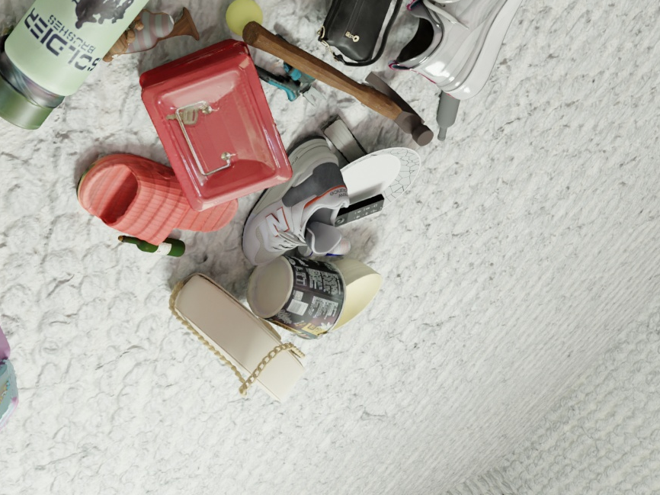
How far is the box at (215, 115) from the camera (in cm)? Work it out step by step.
Edges: (188, 54), (241, 196)
Actual span ~ 16.9 cm
Apparent span = sqrt((241 - 188)**2 + (196 - 54)**2) = 152 px
Focal length ~ 700 px
Distance from the camera = focal length * actual span / apparent span = 700 * 16.9 / 152 = 77.8 cm
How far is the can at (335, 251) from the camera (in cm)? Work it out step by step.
Edges: (297, 253), (350, 242)
Actual span ~ 8.9 cm
Apparent span = sqrt((350 - 297)**2 + (253 - 242)**2) = 54 px
Distance from the camera = focal length * actual span / apparent span = 700 * 8.9 / 54 = 115.4 cm
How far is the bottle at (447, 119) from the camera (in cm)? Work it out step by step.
Edges: (450, 95), (442, 141)
Actual span ~ 7.2 cm
Apparent span = sqrt((450 - 442)**2 + (141 - 95)**2) = 47 px
Distance from the camera = focal length * actual span / apparent span = 700 * 7.2 / 47 = 107.2 cm
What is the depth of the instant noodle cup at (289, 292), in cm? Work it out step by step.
Edges: (246, 297), (344, 297)
Actual span ~ 15.7 cm
Apparent span = 344 - 246 = 98 px
Distance from the camera = focal length * actual span / apparent span = 700 * 15.7 / 98 = 112.1 cm
